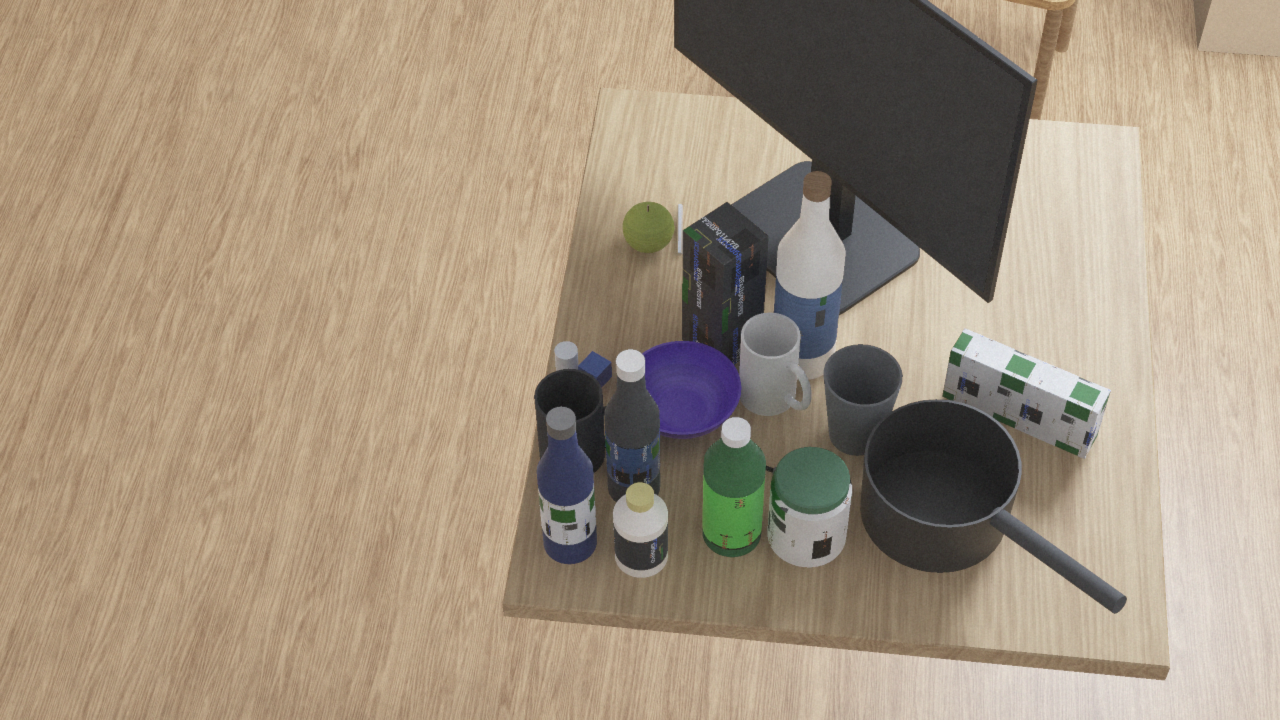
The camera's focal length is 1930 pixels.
Is the distance from the camera to the box at (1025, 393) smaller than the distance from the camera to the point at (509, 227)?
Options: Yes | No
Answer: Yes
Is the distance from the camera to the point at (696, 75) smaller than the distance from the camera to the bottle at (812, 276)?
Options: No | Yes
Answer: No
Is the distance from the camera to the point at (504, 529) smaller than the distance from the camera to the point at (702, 62)?
Options: Yes | No
Answer: No
Is the distance from the camera to the point at (919, 219) smaller than the distance from the camera to the point at (413, 718)?
Options: Yes | No
Answer: Yes
Estimate depth: the pot at (953, 486).
Options: 2.19 m | 9.46 m | 4.55 m
Answer: 2.19 m
What depth does the camera see the point at (791, 403) at?
Options: 1.22 m | 2.23 m
Answer: 2.23 m
how far the point at (919, 219) from the box at (1025, 393)
Options: 0.23 m | 0.11 m | 0.49 m
Answer: 0.23 m
